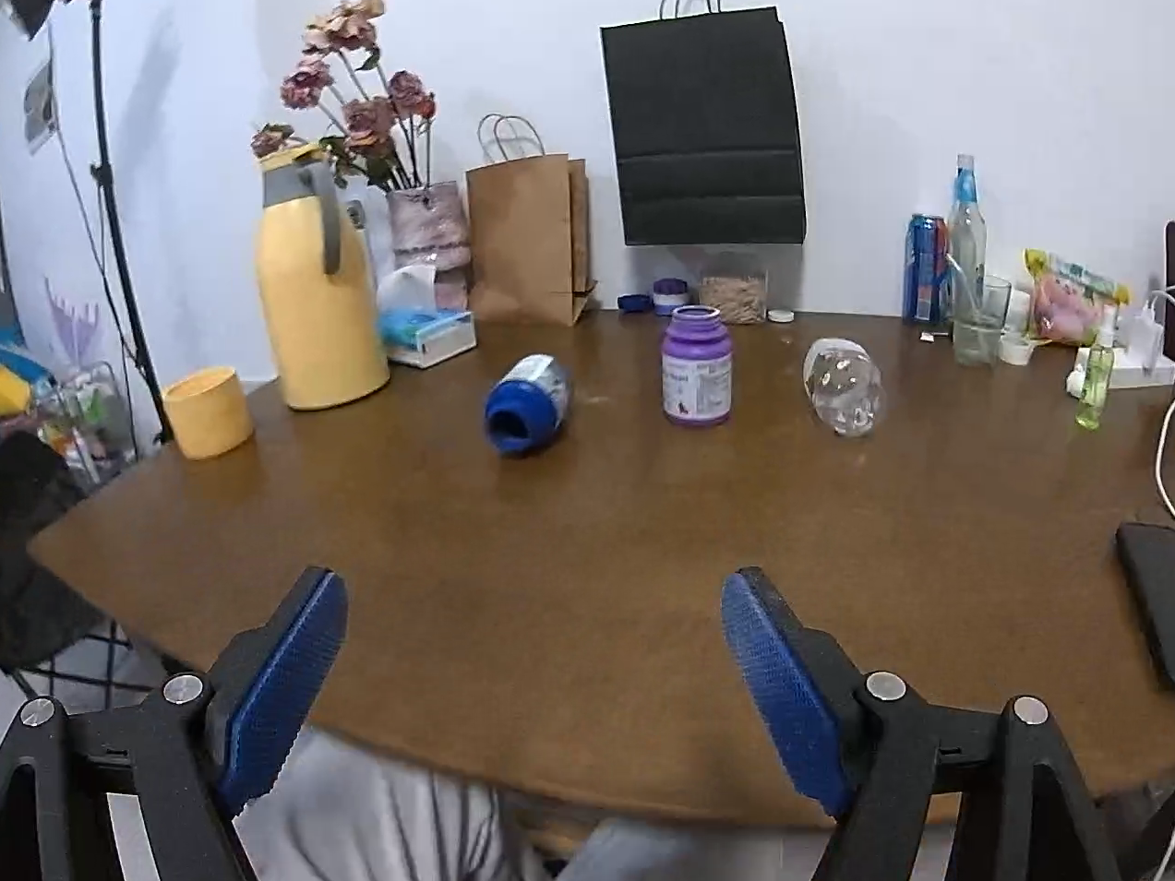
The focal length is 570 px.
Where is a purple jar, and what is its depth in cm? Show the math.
Location: (693, 346)
Endpoints: (696, 306), (696, 425)
Apparent size = 425 − 306 = 119 px
Physical size ≈ 10.4 cm
Distance from the camera = focal length × physical size / apparent size = 570 × 10.4 / 119 = 49.8 cm
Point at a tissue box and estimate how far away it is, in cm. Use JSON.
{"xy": [416, 338], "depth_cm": 71.8}
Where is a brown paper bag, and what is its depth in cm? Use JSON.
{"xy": [530, 205], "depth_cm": 83.4}
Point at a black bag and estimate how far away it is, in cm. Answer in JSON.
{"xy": [704, 117], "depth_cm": 64.2}
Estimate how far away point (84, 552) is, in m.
0.398
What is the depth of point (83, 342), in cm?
161.9
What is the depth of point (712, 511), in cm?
37.9
